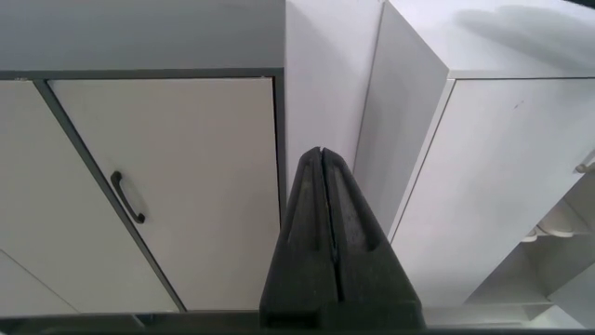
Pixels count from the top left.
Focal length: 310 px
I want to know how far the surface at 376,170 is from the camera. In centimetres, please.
58.7 centimetres.

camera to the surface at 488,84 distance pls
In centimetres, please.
Depth: 31.5 centimetres.

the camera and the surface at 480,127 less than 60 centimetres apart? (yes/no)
yes

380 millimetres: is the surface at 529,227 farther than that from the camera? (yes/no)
yes

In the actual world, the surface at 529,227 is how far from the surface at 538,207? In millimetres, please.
I'd say 59 millimetres.

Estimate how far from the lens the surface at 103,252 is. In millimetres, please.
The camera is 554 millimetres from the surface at 103,252.

